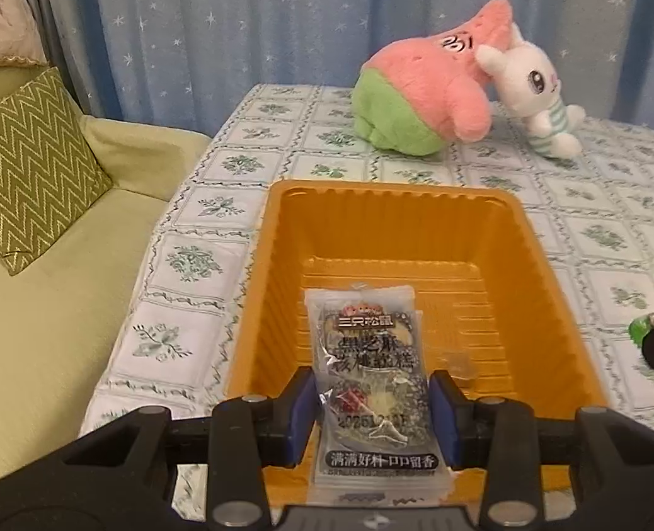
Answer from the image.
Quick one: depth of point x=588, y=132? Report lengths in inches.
25.9
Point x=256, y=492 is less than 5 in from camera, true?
yes
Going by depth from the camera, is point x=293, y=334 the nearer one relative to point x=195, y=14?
yes
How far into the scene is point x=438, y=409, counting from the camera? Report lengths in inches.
4.8
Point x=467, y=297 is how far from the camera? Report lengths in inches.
15.1
